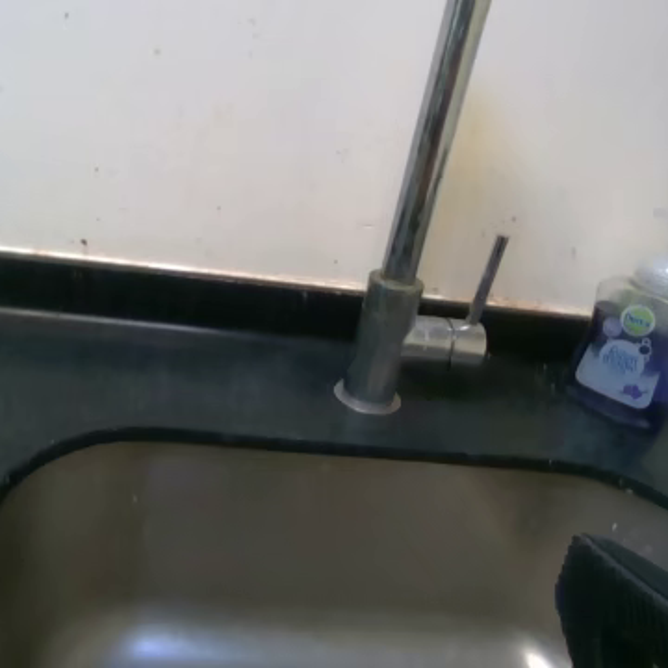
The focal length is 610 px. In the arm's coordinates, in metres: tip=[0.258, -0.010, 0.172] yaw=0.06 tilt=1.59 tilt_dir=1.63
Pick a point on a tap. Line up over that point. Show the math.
Tap: pixel (416, 206)
Spot straight below the gripper: below the image
Error right in the image ≈ 0.090 m
Error up in the image ≈ 0.293 m
Image right, in the arm's axes = (cos(yaw), sin(yaw)) = (cos(0.06), sin(0.06)) = (0.998, 0.060)
Image up, in the arm's axes = (-sin(yaw), cos(yaw)) = (-0.060, 0.998)
Move = error right × image right + error up × image up = 0.090 × (0.998, 0.060) + 0.293 × (-0.060, 0.998) = (0.072, 0.298) m
Target = tip + move = (0.258, -0.010) + (0.072, 0.298) = (0.330, 0.288) m
Distance to move = √(0.072² + 0.298²) = 0.307 m
Lined up to begin with (within 0.02 m)? 0.307 ≥ 0.02, so no
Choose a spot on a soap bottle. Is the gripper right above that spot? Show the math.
Soap bottle: pixel (639, 344)
Spot straight below the gripper: below the image
Error right in the image ≈ 0.272 m
Error up in the image ≈ 0.312 m
Image right, in the arm's axes = (cos(yaw), sin(yaw)) = (cos(0.06), sin(0.06)) = (0.998, 0.060)
Image up, in the arm's axes = (-sin(yaw), cos(yaw)) = (-0.060, 0.998)
Move = error right × image right + error up × image up = 0.272 × (0.998, 0.060) + 0.312 × (-0.060, 0.998) = (0.253, 0.328) m
Target = tip + move = (0.258, -0.010) + (0.253, 0.328) = (0.511, 0.318) m
Distance to move = √(0.253² + 0.328²) = 0.414 m
Lined up (within 0.02 m)? 0.414 ≥ 0.02, so no
